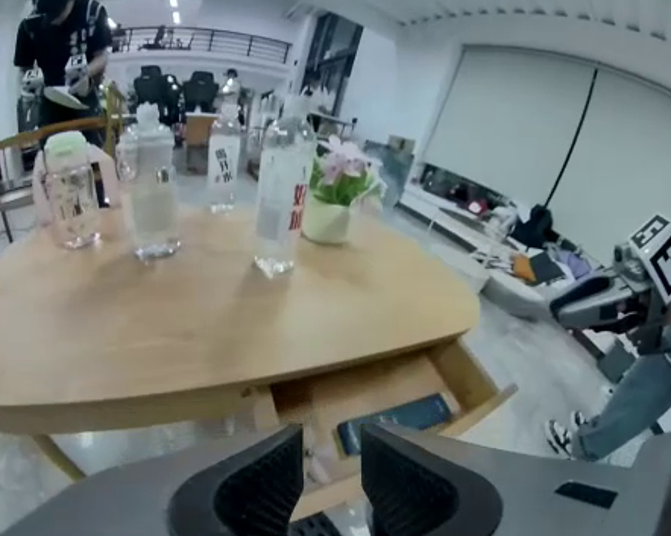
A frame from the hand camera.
Which is the more faraway one, pixel (144, 214) or pixel (478, 283)? Tell me briefly.

Pixel (478, 283).

Judging by depth only, is pixel (211, 172) nearer to the viewer than pixel (114, 304)?

no

From where the camera sits, does pixel (184, 292) lie nearer than pixel (369, 240)?

yes

How far back from the lens is pixel (280, 137)? Round it. Tell me briefly.

Looks like 0.24 m.

In the actual world, pixel (280, 137) is how far from pixel (144, 214)? Round it. Tell me briefly.

About 0.20 m, straight-line.

